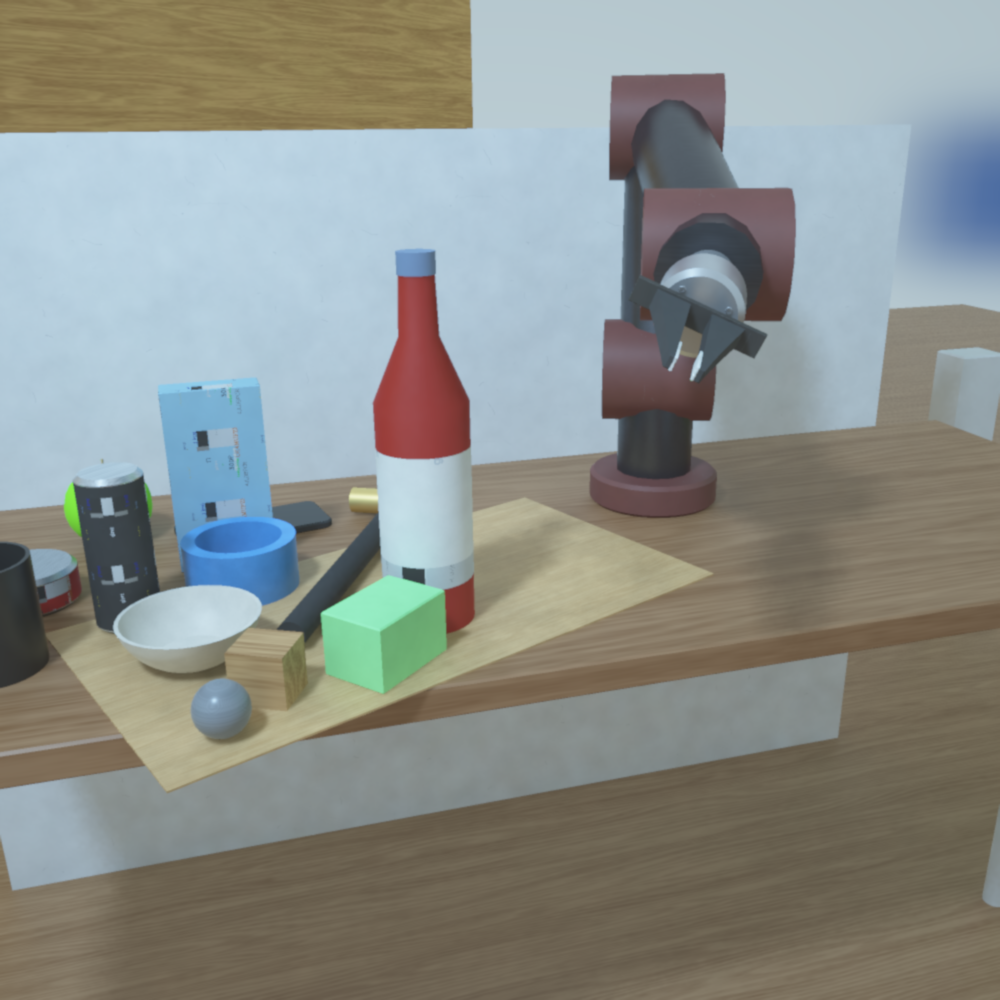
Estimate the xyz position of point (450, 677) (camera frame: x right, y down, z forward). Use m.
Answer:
(-0.037, 0.133, 0.743)

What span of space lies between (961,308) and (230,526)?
6141 millimetres

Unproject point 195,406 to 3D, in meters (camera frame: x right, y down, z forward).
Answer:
(-0.273, -0.084, 0.889)

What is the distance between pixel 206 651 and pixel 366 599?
0.398 ft

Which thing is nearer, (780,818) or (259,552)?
(259,552)

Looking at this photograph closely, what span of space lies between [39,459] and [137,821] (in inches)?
21.84

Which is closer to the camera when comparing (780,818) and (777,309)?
(777,309)

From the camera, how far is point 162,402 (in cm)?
88.0

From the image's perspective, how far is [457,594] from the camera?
0.803 meters

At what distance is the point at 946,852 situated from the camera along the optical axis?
1.468 meters

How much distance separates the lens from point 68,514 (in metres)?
0.973

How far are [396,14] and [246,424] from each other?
4.862 meters

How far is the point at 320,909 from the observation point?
1375 mm

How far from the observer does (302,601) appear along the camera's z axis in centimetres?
81.3

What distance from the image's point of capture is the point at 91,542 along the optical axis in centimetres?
78.5

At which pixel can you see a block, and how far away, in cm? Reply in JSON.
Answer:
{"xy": [269, 667], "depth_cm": 69.1}

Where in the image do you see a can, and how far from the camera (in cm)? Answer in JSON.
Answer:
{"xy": [115, 538], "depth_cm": 78.3}

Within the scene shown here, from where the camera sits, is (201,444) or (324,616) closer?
(324,616)

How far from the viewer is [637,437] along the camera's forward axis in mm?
1058
